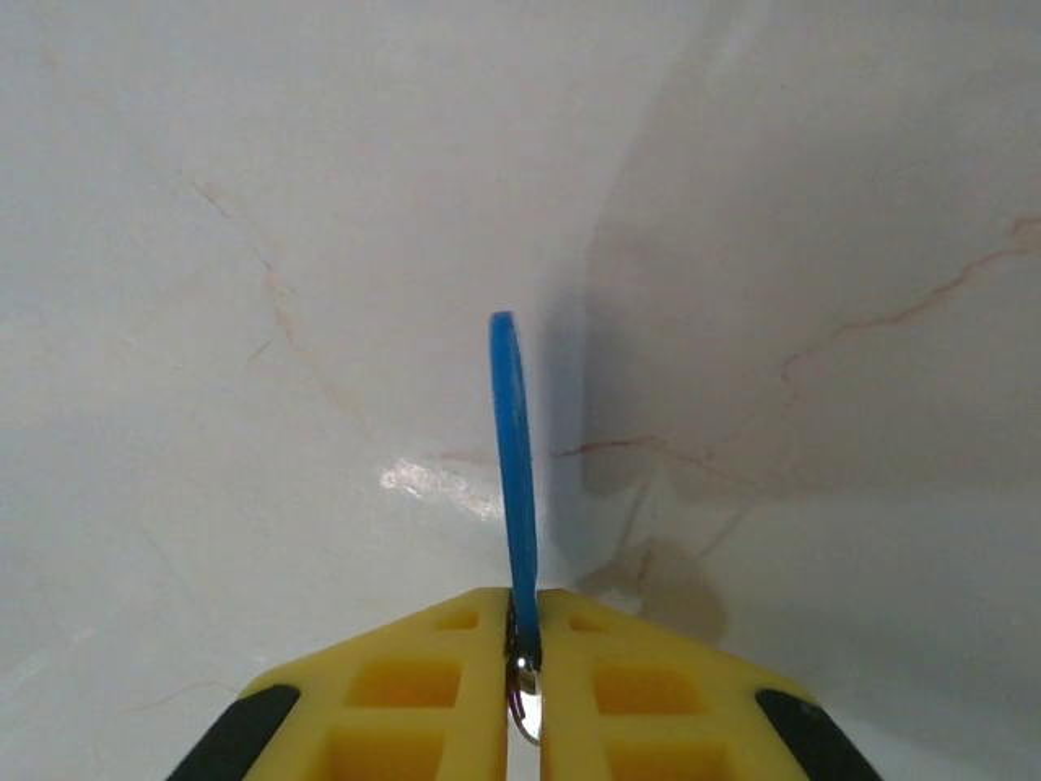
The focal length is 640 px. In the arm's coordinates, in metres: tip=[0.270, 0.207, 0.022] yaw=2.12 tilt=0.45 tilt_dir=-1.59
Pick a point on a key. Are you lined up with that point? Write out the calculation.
Key: at (514, 472)
Where the gripper would land: (553, 580)
Offset right in the image ≈ 0.002 m
Offset up in the image ≈ 0.027 m
Image right, in the arm's axes = (cos(yaw), sin(yaw)) = (cos(2.12), sin(2.12)) = (-0.522, 0.853)
Image up, in the arm's axes = (-sin(yaw), cos(yaw)) = (-0.853, -0.522)
Move = offset right × image right + offset up × image up = 0.002 × (-0.522, 0.853) + 0.027 × (-0.853, -0.522) = (-0.024, -0.012) m
Goal = tip + move = (0.270, 0.207) + (-0.024, -0.012) = (0.246, 0.195) m
Length of the move = √((-0.024)² + (-0.012)²) = 0.027 m
Lined up (within 0.02 m)? 0.027 ≥ 0.02, so no
